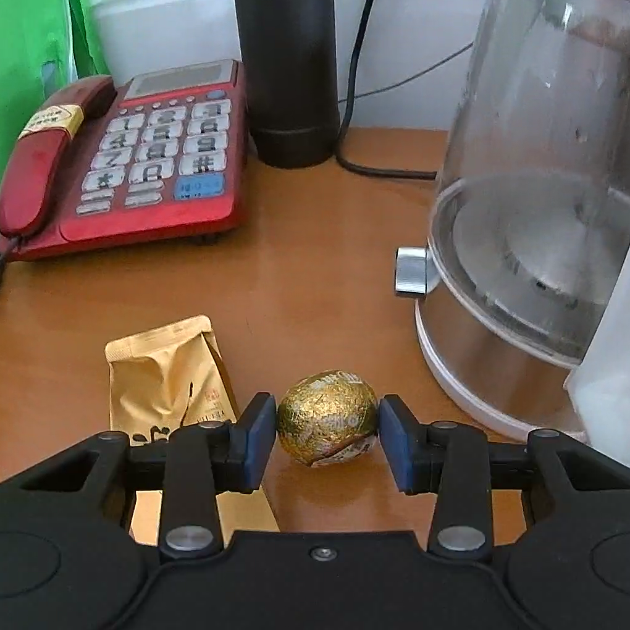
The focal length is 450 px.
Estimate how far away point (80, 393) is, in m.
0.205
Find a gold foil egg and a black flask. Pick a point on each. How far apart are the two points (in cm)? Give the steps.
Gold foil egg: pixel (328, 418), depth ≈ 12.5 cm
Black flask: pixel (285, 40), depth ≈ 28.9 cm
Gap in the image plane ≈ 21.7 cm
Depth gap = 28.9 − 12.5 = 16.4 cm
Straight-line distance = √(gap in the image plane² + depth gap²) = √(21.7² + 16.4²) = 27.2 cm
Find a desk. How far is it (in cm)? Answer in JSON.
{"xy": [337, 244], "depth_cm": 27.9}
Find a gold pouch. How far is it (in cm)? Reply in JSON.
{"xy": [167, 377], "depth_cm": 17.0}
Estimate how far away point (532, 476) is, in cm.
7.5
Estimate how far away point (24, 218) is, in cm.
24.4
